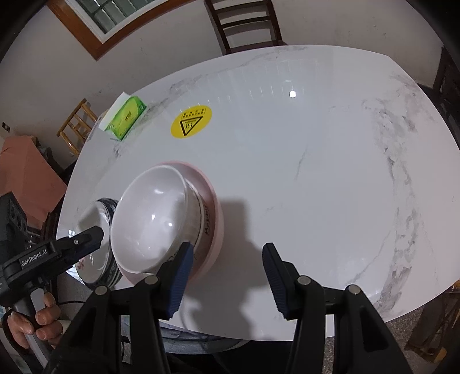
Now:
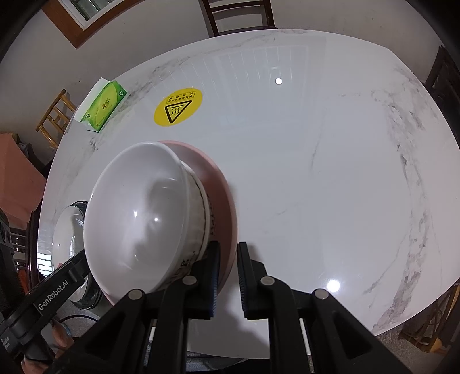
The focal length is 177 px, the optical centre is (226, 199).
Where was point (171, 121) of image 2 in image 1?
[185, 134]
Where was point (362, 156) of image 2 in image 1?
[347, 159]
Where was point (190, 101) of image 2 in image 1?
[201, 117]
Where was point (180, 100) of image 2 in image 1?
[192, 116]
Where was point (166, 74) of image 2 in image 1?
[181, 91]
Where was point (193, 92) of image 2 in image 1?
[204, 109]
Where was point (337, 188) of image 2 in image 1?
[320, 188]
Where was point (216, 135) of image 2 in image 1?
[221, 146]
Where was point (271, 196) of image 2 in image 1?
[262, 194]
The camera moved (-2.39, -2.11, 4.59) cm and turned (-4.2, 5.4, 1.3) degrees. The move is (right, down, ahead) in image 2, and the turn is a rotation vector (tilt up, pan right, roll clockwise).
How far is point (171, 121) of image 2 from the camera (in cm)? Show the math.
In image 1: (185, 134)
Lens distortion: too large to triangulate
Depth ≈ 26.9 cm
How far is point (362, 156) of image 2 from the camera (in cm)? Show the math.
In image 1: (347, 159)
Lens distortion: too large to triangulate
Depth ≈ 17.8 cm
